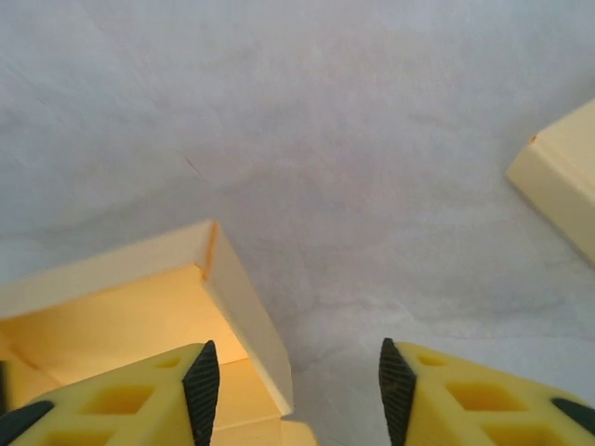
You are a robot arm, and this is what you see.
The move that takes the tool tip to the box at (552,172), in its own frame, is 6.0 inches to the right, 0.2 inches up and 5.5 inches forward.
